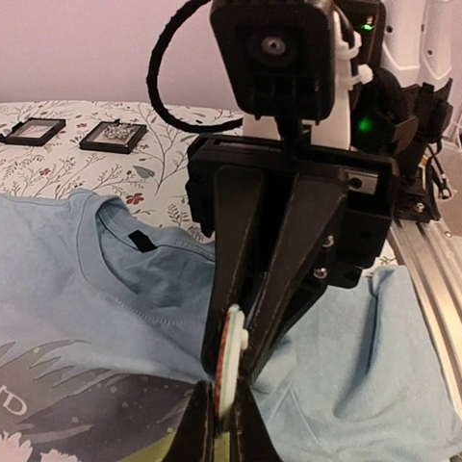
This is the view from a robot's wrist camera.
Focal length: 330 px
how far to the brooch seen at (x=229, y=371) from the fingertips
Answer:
about 19 millimeters
